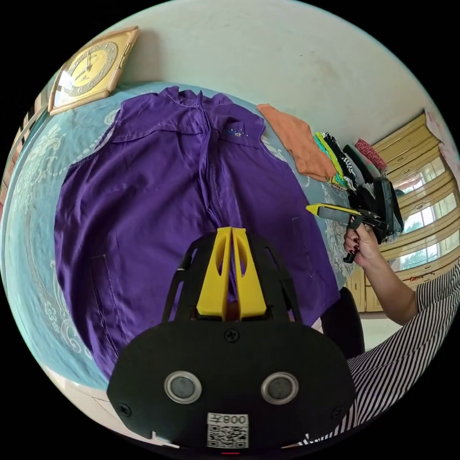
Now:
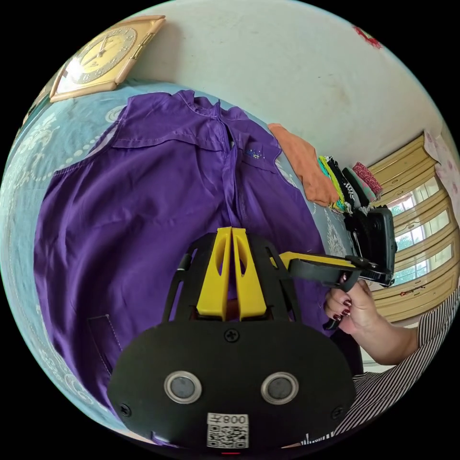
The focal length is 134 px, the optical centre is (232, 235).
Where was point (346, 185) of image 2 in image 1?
[344, 159]
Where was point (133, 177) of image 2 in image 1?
[128, 161]
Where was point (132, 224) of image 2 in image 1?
[127, 192]
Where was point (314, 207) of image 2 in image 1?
[308, 180]
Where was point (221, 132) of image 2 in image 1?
[200, 117]
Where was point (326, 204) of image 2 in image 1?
[323, 178]
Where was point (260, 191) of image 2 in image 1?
[240, 163]
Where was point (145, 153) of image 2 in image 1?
[137, 143]
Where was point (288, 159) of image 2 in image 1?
[277, 135]
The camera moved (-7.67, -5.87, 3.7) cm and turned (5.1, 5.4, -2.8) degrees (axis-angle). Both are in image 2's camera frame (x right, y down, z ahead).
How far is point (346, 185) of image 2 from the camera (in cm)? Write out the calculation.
Match in image 1: (344, 159)
Lens distortion: too large to triangulate
Depth ≈ 63.1 cm
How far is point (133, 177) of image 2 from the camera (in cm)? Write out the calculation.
Match in image 1: (128, 161)
Lens distortion: too large to triangulate
Depth ≈ 16.2 cm
